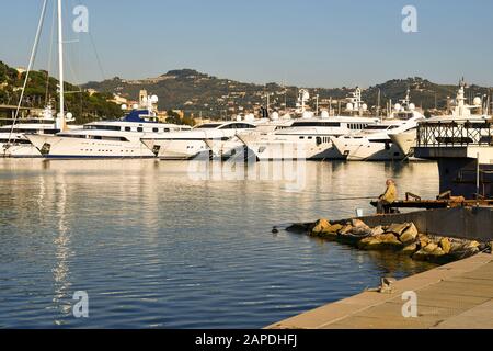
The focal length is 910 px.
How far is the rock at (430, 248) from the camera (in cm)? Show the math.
Edges: (425, 251), (436, 243)
Actual span ≈ 33.3 cm
Span in the image = sqrt((436 - 425)^2 + (251 - 243)^2) = 14 px
Distance from the camera = focal length * actual span / span in the image = 910 * 33.3 / 14 = 2164.5 cm
